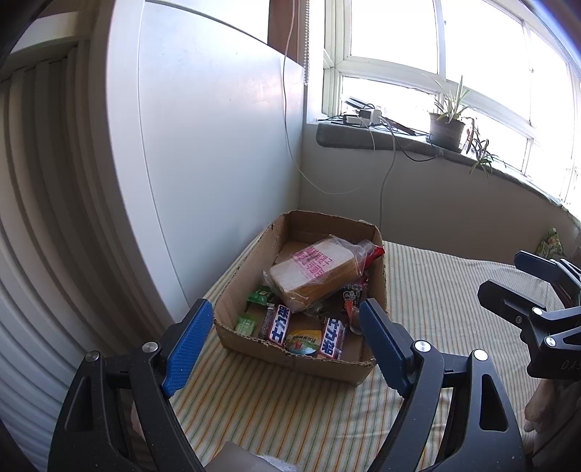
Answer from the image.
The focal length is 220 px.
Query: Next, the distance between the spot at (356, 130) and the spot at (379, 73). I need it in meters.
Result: Approximately 0.861 m.
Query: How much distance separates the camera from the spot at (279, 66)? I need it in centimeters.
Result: About 40.6 cm.
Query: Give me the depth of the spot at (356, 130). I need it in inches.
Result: 25.0 in or so.
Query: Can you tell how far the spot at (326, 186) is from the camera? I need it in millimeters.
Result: Approximately 764 mm.
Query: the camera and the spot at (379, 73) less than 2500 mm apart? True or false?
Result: true
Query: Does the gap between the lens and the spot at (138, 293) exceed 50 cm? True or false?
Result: false
